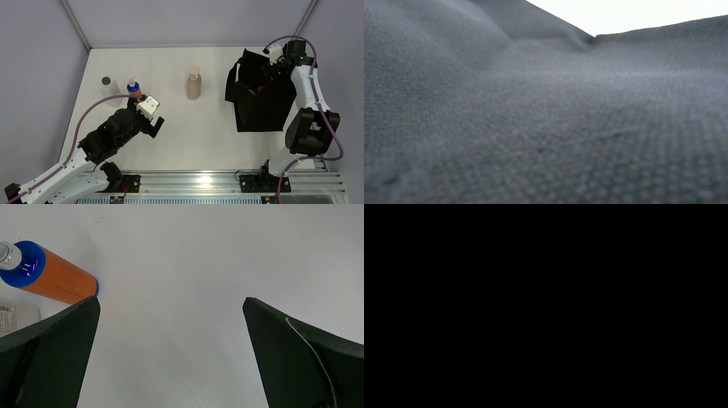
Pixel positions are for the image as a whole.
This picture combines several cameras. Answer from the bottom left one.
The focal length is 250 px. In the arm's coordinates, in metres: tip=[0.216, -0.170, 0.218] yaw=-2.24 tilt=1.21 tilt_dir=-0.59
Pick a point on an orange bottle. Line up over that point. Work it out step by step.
Orange bottle: at (43, 277)
Spot straight below the gripper: (208, 336)
Gap right in the picture ≈ -0.175 m
Gap up in the picture ≈ 0.057 m
Picture right, in the arm's axes = (cos(yaw), sin(yaw)) = (cos(-2.24), sin(-2.24)) = (-0.620, -0.784)
Picture up, in the arm's axes = (-sin(yaw), cos(yaw)) = (0.784, -0.620)
Move = gap right × picture right + gap up × picture up = -0.175 × (-0.620, -0.784) + 0.057 × (0.784, -0.620) = (0.153, 0.102) m
Target = tip + move = (0.216, -0.170) + (0.153, 0.102) = (0.369, -0.068) m
Distance to move = √(0.153² + 0.102²) = 0.184 m
Lined up to begin with (within 0.02 m)? 0.184 ≥ 0.02, so no
